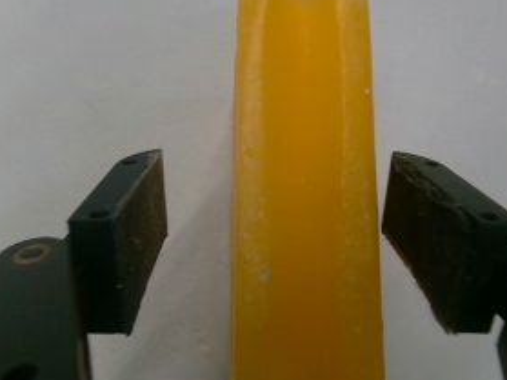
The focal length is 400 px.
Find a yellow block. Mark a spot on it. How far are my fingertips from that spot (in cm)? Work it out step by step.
Where the fingertips would meet: at (268, 172), depth ≈ 10.8 cm
Yellow block: at (308, 360), depth ≈ 6.9 cm
Forward = object depth - fingertip depth = 6.9 - 10.8 = -3.9 cm
Right of the fingertips ≈ 0.5 cm
Down from the fingertips ≈ 3.5 cm
Straight-line distance = √(forward² + right² + down²) = √((-3.9)² + 0.5² + 3.5²) = 5.3 cm
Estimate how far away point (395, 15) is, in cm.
16.1
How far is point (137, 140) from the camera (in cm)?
14.8
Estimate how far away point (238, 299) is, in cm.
7.0
